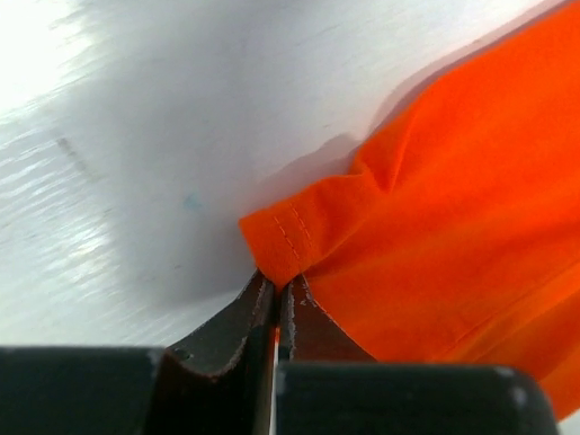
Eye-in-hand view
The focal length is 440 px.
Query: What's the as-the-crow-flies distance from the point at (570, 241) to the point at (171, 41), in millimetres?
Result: 172 millimetres.
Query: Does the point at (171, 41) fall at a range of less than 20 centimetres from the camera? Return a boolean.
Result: True
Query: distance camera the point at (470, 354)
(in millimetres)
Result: 190 millimetres.
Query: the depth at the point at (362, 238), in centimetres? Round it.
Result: 15 centimetres.
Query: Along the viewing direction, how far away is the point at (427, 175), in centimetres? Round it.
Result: 15 centimetres.
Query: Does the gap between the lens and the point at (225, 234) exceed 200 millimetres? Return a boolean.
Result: False
